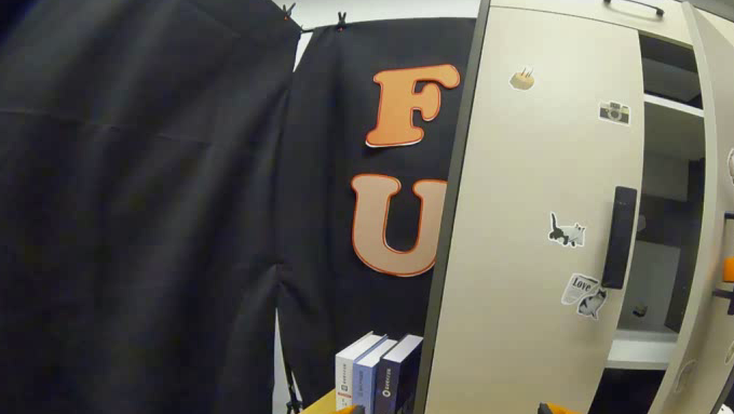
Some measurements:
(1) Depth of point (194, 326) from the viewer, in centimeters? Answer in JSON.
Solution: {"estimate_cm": 81.6}
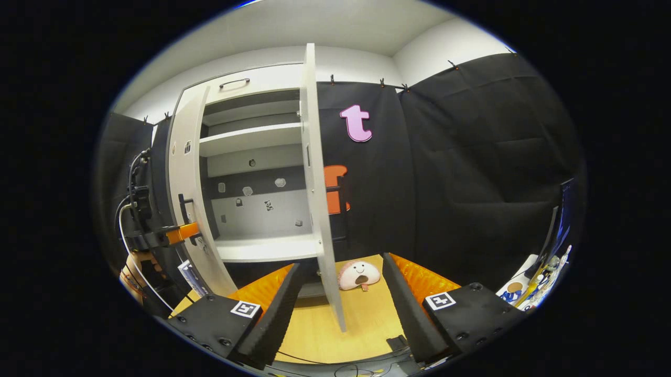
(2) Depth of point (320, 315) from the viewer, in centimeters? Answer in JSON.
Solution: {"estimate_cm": 52.8}
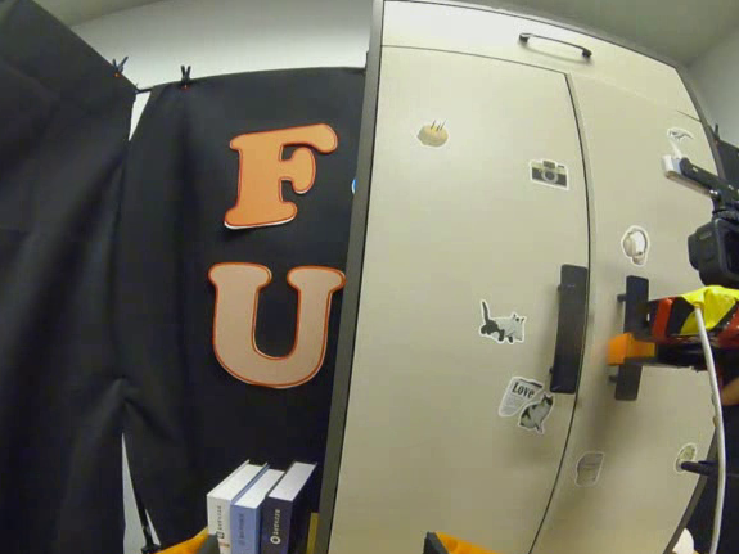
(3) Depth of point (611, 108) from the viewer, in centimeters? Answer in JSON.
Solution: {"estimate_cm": 46.9}
